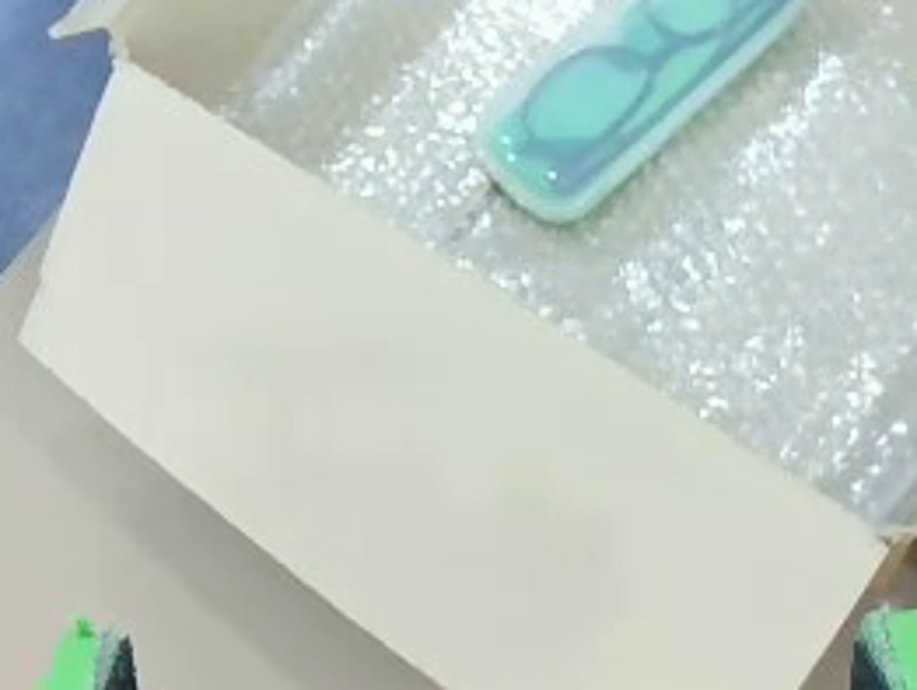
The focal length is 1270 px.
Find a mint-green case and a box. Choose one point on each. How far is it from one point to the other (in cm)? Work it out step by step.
Mint-green case: pixel (645, 71), depth ~ 51.7 cm
Box: pixel (481, 534), depth ~ 41.4 cm
Difference in the image plane ~ 18.6 cm
Depth difference = 51.7 - 41.4 = 10.3 cm
Distance = sqrt(difference in the image plane**2 + depth difference**2) = sqrt(18.6**2 + 10.3**2) = 21.3 cm
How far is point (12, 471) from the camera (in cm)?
53.4
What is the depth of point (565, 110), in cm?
52.0
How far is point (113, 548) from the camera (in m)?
0.510
